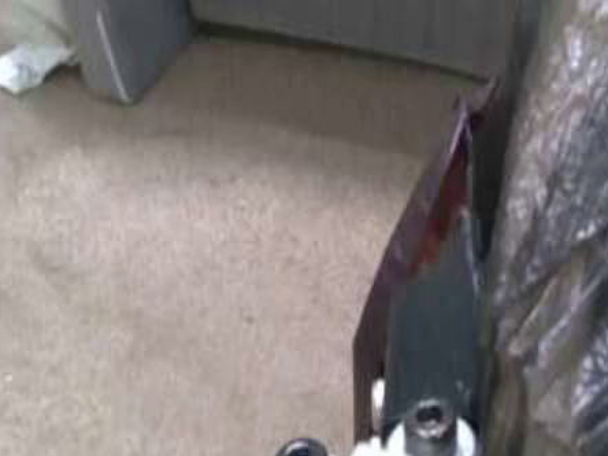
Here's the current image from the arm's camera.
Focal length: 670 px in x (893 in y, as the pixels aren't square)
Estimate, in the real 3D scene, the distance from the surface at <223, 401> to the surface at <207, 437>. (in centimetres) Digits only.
2.6
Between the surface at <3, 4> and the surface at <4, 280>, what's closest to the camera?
surface at <4, 280>
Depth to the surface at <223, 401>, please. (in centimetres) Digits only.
51.8
